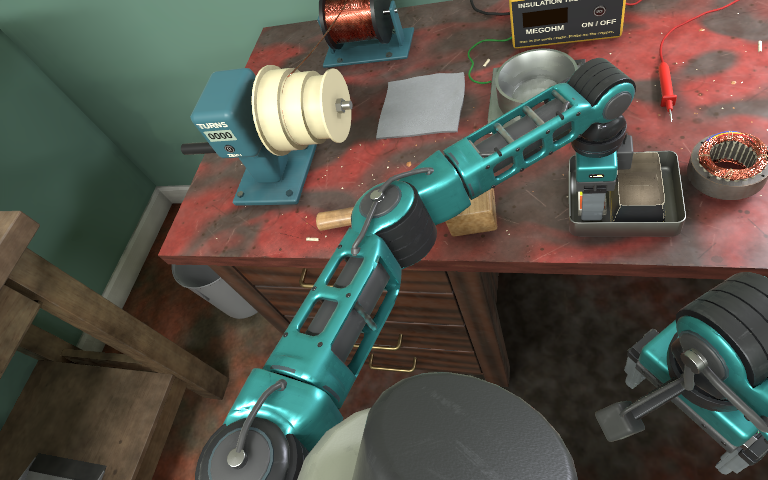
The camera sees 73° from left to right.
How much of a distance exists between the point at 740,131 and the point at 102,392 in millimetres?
1627

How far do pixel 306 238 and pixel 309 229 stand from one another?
0.070 feet

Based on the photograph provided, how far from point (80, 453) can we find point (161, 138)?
1.05m

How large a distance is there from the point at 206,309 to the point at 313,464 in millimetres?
1828

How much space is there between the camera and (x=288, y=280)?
1093mm

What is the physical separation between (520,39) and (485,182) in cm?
53.2

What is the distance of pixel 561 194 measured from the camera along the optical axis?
32.77 inches

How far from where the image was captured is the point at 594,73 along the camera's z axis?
0.61 m

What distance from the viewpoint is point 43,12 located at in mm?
1472

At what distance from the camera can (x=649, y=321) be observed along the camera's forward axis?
1425mm

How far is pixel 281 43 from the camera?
1291 mm

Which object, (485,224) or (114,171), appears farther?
(114,171)

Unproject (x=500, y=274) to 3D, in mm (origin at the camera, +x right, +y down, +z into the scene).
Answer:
(362, 107, 1624)

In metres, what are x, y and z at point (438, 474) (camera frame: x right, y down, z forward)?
(0.013, 0.055, 0.124)

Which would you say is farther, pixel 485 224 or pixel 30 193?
pixel 30 193

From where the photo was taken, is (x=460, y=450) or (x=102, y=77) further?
(x=102, y=77)

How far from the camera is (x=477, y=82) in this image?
1020mm

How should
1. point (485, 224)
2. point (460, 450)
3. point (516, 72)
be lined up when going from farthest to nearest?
point (516, 72)
point (485, 224)
point (460, 450)

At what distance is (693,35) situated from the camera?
0.94 m

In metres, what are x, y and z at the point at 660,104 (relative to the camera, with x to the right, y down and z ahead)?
(0.460, -0.225, 0.870)

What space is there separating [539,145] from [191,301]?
1590 millimetres

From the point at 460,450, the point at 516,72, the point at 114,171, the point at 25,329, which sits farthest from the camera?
the point at 114,171

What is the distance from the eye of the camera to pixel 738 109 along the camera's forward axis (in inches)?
32.63
